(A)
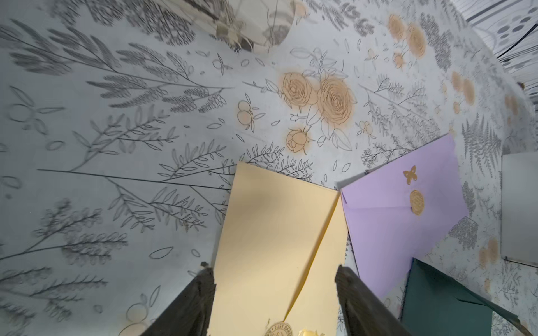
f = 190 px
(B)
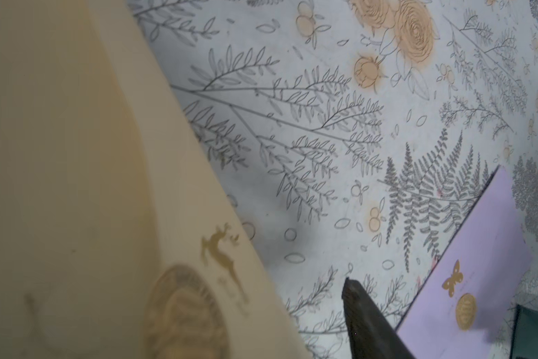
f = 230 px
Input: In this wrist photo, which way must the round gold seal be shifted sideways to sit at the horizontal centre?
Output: left
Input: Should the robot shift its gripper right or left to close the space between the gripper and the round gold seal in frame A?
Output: right
